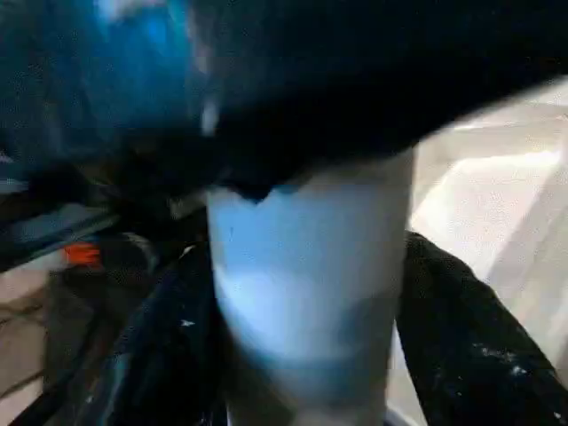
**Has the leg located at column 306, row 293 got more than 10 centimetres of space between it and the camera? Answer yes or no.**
No.

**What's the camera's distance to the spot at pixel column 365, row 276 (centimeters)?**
The depth is 7.0 centimetres.

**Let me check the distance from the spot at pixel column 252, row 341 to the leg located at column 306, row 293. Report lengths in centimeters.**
approx 1.6 centimetres

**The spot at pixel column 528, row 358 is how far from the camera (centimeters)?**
Somewhere near 6.0 centimetres.

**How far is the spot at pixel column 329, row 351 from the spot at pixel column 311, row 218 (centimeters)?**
Close to 2.9 centimetres.

